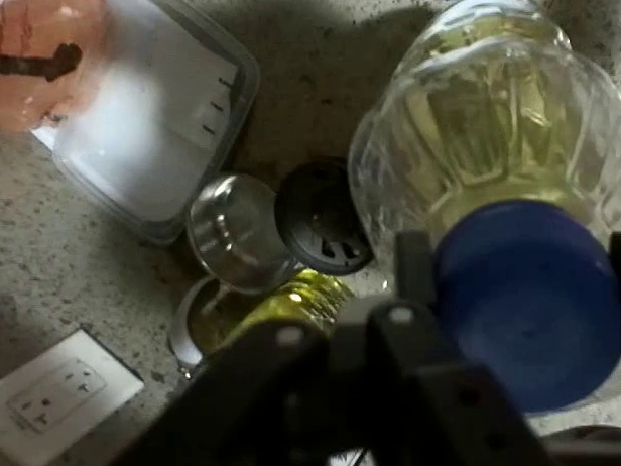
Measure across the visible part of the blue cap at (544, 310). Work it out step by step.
Real span ≈ 4.5 cm
Edge pixels: (457, 223), (610, 376)
Span in the image = √((610 - 457)² + (376 - 223)²) = 216 px
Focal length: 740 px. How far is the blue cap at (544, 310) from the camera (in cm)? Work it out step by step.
Depth = focal length · real span / span in the image = 740 · 4.5 / 216 = 15.4 cm
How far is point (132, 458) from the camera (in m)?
0.092
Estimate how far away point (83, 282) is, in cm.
63.2
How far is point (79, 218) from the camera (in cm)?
68.8
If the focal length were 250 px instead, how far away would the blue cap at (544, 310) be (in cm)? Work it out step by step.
Depth = focal length · real span / span in the image = 250 · 4.5 / 216 = 5.2 cm
